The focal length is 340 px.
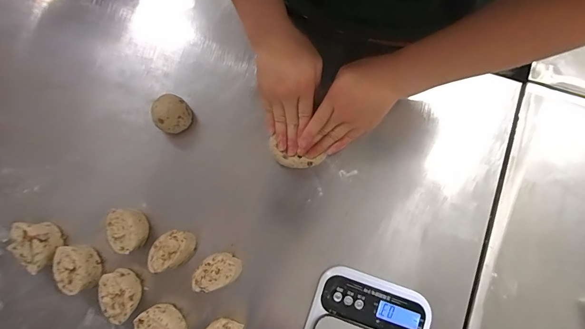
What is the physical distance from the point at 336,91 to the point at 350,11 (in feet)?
0.339

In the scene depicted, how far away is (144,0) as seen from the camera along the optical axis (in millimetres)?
524

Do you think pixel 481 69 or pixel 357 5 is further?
pixel 357 5

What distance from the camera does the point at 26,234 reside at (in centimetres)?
42.4

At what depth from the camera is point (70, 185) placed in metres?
0.479

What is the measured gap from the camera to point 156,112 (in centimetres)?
44.3

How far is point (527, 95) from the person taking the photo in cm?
48.8

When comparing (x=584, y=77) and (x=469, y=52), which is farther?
(x=584, y=77)

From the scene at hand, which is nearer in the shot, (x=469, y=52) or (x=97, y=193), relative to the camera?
(x=469, y=52)

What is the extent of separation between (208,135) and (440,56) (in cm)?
32.0

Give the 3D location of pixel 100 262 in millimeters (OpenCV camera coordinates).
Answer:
(-258, 132, 452)

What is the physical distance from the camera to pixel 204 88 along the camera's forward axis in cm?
50.0

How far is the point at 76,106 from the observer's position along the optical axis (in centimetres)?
49.4

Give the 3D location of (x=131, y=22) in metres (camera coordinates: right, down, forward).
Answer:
(-0.247, -0.219, 0.516)

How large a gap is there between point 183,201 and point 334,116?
248 millimetres

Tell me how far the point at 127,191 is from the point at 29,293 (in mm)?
178

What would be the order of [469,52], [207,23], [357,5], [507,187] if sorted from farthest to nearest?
[207,23], [507,187], [357,5], [469,52]

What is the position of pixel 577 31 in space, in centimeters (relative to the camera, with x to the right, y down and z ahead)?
(24.8, -11.6, 29.3)

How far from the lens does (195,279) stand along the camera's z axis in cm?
41.8

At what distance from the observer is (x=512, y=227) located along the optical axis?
0.459 metres

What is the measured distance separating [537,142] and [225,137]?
17.60 inches

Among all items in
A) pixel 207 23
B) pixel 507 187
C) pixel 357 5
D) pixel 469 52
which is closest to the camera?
pixel 469 52

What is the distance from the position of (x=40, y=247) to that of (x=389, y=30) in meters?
0.525
